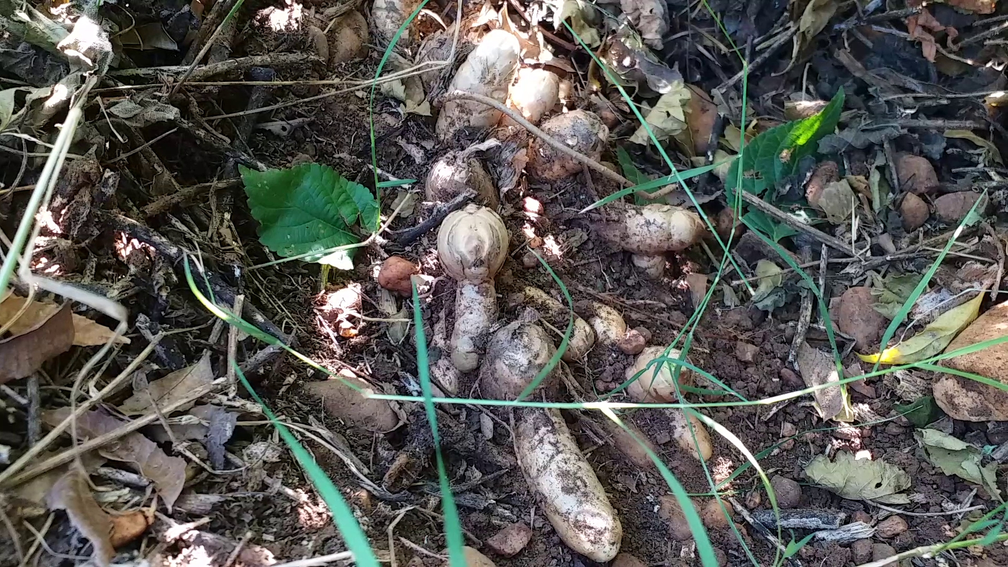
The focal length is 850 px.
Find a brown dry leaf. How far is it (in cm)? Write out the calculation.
Location: (130, 451)
Edges: (52, 410), (182, 483)
Apparent size = √((182 − 52)² + (483 − 410)²) = 149 px
Physical size ≈ 5.3 cm
Distance = focal length × physical size ÷ apparent size = 850 × 5.3 ÷ 149 = 30.2 cm
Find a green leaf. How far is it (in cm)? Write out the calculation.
Location: (308, 211)
Edges: (245, 192), (375, 227)
Apparent size = √((375 − 245)² + (227 − 192)²) = 135 px
Physical size ≈ 6.3 cm
Distance = focal length × physical size ÷ apparent size = 850 × 6.3 ÷ 135 = 39.7 cm
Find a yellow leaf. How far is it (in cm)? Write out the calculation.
Location: (931, 336)
Edges: (865, 361), (983, 300)
Apparent size = √((983 − 865)² + (361 − 300)²) = 133 px
Physical size ≈ 6.1 cm
Distance = focal length × physical size ÷ apparent size = 850 × 6.1 ÷ 133 = 39.0 cm
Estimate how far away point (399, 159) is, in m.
0.441
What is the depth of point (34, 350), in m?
0.300
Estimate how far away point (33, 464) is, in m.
0.286
